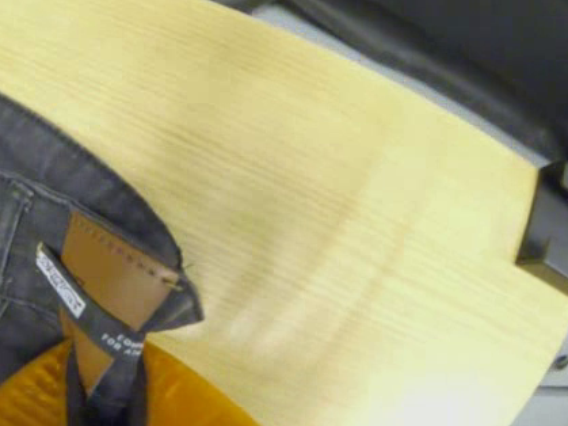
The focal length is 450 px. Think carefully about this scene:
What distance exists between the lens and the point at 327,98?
0.18 meters

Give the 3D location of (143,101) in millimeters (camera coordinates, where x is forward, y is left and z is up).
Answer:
(163, 55, 51)

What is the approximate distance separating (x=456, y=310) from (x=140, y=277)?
14.6 centimetres

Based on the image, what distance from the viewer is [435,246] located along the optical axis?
0.619ft

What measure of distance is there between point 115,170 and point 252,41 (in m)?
0.09

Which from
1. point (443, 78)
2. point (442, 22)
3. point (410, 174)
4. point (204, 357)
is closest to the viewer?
point (204, 357)

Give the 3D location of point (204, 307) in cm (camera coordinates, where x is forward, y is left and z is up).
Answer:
(16.0, 2.8, -4.1)

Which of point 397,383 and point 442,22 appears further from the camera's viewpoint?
point 442,22

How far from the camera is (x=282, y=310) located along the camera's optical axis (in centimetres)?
16.8

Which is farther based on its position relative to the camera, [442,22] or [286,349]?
[442,22]

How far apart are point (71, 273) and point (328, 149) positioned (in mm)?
114

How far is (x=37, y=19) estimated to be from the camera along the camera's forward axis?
0.507ft

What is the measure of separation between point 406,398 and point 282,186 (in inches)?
4.85

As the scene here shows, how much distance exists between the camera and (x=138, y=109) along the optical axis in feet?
0.53

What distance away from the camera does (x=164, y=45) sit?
0.17 meters

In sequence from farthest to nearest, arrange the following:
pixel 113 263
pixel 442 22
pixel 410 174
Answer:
pixel 442 22, pixel 410 174, pixel 113 263

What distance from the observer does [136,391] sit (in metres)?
0.11

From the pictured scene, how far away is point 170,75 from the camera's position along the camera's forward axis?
0.548 feet

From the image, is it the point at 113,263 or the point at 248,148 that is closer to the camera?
the point at 113,263

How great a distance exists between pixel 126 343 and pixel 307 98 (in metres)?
0.13

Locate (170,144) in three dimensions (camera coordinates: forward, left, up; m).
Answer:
(0.164, 0.044, 0.030)

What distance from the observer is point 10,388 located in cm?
9.4

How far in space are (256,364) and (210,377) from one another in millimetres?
19
